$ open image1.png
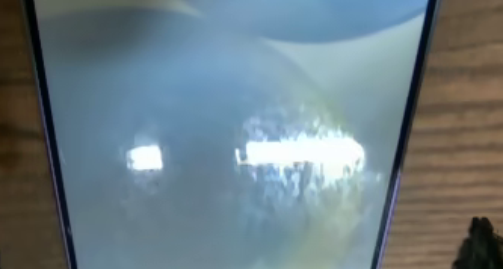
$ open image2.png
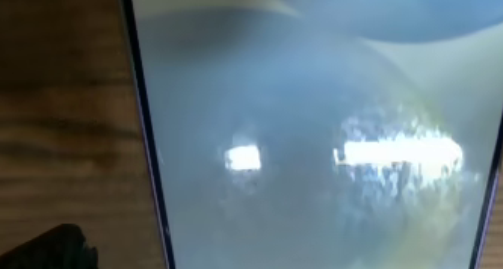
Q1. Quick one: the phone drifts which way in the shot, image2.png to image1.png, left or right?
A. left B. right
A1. A. left

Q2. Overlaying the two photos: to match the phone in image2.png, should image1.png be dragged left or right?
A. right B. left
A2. A. right

